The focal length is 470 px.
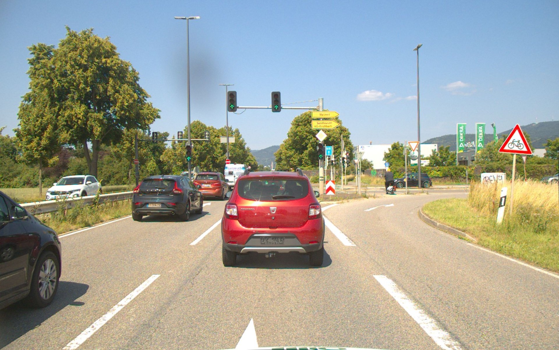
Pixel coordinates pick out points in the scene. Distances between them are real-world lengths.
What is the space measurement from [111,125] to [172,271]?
5467 centimetres

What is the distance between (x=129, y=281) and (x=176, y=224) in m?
7.63

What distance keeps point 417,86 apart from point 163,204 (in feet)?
112

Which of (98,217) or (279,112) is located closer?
(98,217)

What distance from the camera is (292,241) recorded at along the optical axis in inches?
293

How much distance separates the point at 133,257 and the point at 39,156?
3782 centimetres

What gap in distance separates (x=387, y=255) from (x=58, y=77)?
48.5 m

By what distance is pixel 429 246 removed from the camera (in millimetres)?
9997

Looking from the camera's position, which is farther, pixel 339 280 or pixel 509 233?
pixel 509 233

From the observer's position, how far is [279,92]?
33.6 metres

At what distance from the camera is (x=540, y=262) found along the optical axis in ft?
26.9

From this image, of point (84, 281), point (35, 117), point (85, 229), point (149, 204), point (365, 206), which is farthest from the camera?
point (35, 117)

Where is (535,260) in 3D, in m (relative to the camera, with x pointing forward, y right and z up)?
(8.35, 4.47, -1.49)

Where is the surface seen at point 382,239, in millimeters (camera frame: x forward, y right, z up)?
(11235, 2357, -1517)

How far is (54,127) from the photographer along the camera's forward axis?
4279 cm

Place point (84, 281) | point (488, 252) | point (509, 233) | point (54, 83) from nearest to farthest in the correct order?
point (84, 281) < point (488, 252) < point (509, 233) < point (54, 83)

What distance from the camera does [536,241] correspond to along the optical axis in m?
10.0

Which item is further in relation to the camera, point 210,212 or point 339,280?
point 210,212

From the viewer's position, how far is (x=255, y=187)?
756cm

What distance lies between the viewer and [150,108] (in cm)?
5342

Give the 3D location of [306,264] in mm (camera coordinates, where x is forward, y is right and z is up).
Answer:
(7796, 364, -1450)

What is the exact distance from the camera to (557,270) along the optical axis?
7575 millimetres

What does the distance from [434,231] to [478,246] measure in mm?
2922
